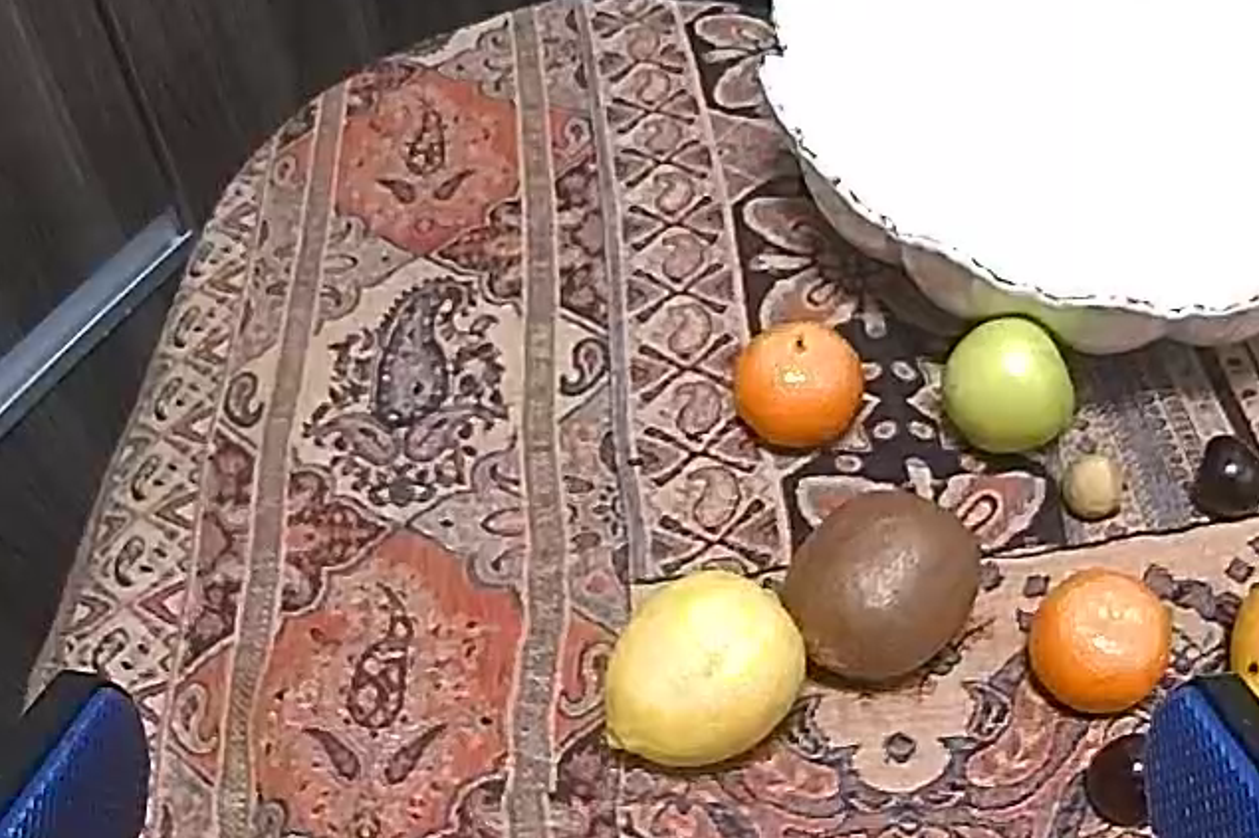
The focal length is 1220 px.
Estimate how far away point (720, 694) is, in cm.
33.5
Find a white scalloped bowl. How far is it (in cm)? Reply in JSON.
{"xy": [974, 157], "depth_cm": 53.9}
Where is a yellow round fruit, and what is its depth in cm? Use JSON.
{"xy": [710, 656], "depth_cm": 33.7}
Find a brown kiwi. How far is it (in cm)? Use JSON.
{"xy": [885, 585], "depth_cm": 35.6}
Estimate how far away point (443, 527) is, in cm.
43.0
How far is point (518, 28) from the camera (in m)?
0.653
